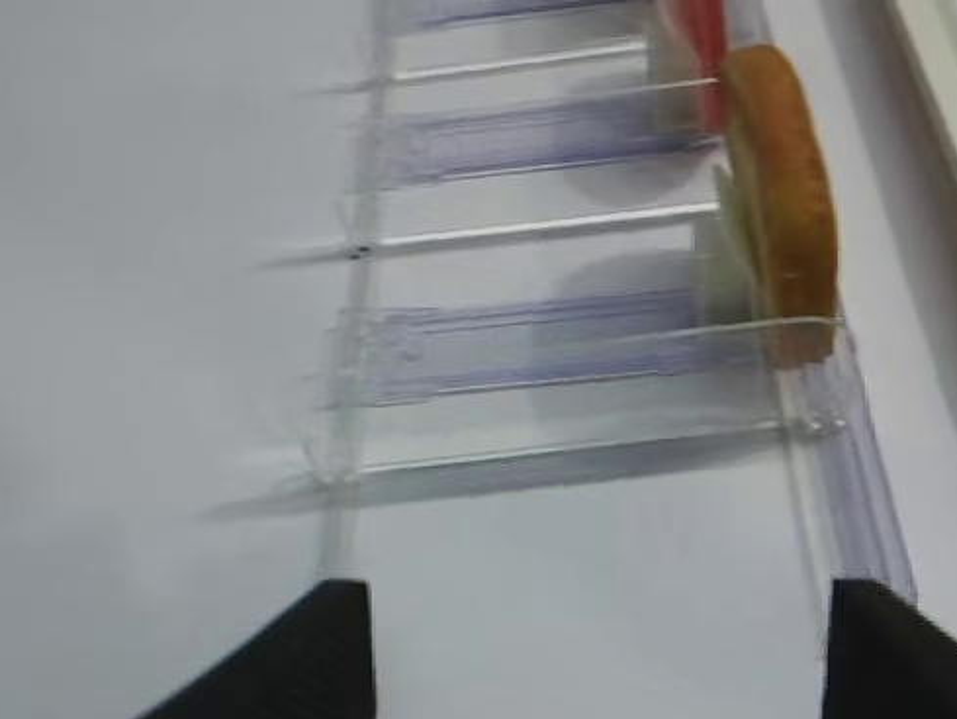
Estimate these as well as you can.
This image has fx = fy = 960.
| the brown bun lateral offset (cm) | 5.0 to the right |
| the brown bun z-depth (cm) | 26.3 |
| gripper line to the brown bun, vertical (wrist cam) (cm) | 4.4 up |
